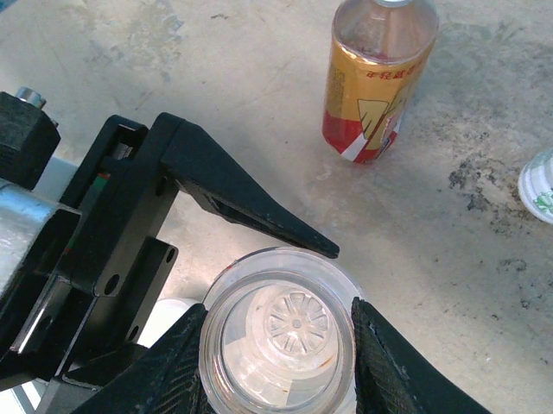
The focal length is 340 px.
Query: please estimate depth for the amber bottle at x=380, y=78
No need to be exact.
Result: ~21 centimetres
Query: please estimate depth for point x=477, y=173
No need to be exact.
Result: ~31 centimetres
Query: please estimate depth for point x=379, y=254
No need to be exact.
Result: ~30 centimetres
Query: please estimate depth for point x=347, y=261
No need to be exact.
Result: ~30 centimetres
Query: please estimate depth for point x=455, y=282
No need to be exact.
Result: ~29 centimetres
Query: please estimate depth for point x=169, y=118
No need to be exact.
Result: ~12 centimetres
